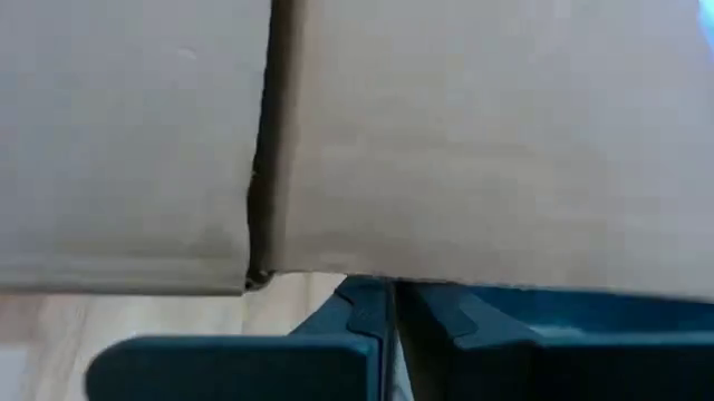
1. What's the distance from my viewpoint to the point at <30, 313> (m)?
~0.262 metres
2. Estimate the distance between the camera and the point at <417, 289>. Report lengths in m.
~0.078 metres
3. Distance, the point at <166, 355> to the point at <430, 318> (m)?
~0.047 metres
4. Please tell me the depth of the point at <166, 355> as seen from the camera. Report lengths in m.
~0.034 metres
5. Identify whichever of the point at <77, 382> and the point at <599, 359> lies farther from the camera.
the point at <77, 382>
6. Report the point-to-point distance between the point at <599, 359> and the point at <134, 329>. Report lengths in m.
~0.337 metres
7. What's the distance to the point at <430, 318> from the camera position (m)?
~0.068 metres
